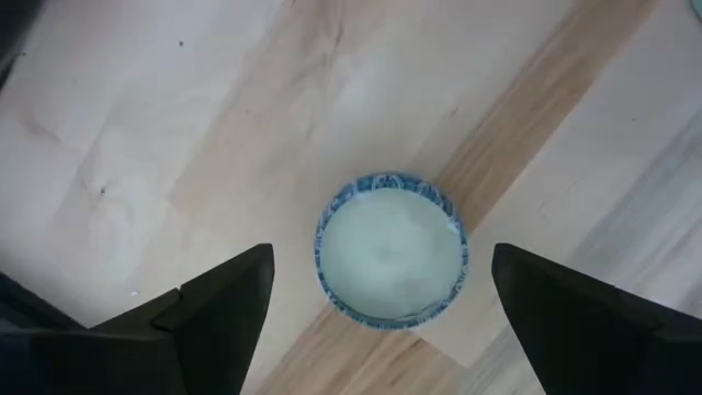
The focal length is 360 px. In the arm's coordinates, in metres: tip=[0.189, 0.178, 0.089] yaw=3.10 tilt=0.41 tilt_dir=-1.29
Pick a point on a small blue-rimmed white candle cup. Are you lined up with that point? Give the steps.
Small blue-rimmed white candle cup: pixel (391, 251)
Spot straight below the gripper: (391, 252)
Offset right in the image ≈ -0.001 m
Offset up in the image ≈ 0.000 m
Image right, in the arm's axes = (cos(yaw), sin(yaw)) = (cos(3.10), sin(3.10)) = (-0.999, 0.042)
Image up, in the arm's axes = (-sin(yaw), cos(yaw)) = (-0.042, -0.999)
Move = offset right × image right + offset up × image up = -0.001 × (-0.999, 0.042) + 0.000 × (-0.042, -0.999) = (0.001, 0.000) m
New position = tip + move = (0.189, 0.178) + (0.001, 0.000) = (0.190, 0.178) m
Distance to move = √(0.001² + 0.000²) = 0.001 m
Lined up (within 0.02 m)? 0.001 < 0.02, so yes
